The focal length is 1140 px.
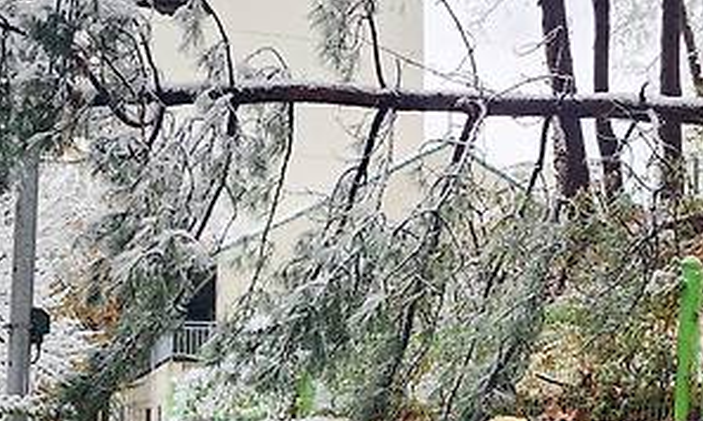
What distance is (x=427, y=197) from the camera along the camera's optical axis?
4.88 m

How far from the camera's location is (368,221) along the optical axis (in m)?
4.86

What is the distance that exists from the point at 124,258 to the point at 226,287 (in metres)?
2.51

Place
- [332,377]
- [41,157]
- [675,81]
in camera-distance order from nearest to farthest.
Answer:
[41,157], [332,377], [675,81]

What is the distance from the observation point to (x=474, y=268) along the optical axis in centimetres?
508

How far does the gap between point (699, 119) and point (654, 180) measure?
0.42m

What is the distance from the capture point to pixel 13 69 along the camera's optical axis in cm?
403

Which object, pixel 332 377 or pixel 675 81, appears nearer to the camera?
pixel 332 377

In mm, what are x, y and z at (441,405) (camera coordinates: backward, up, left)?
(-5015, -867, -399)

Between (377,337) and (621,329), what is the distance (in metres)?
1.20

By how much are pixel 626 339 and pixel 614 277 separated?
0.40m

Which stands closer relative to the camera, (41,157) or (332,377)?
(41,157)

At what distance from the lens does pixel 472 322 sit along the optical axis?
4921 millimetres

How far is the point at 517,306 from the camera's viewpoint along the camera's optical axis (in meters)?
4.66

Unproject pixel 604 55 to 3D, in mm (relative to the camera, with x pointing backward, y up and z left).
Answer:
(-12815, 1741, -2849)

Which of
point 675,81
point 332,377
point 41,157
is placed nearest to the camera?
point 41,157

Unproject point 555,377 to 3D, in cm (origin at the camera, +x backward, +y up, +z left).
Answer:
(-590, -88, -107)

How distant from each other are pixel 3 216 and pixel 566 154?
2.51m

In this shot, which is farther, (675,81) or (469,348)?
(675,81)

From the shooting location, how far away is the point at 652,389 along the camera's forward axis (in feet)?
17.0

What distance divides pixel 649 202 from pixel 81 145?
8.00 ft

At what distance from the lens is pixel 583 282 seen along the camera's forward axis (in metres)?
5.12

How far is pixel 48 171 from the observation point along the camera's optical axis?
5264 millimetres
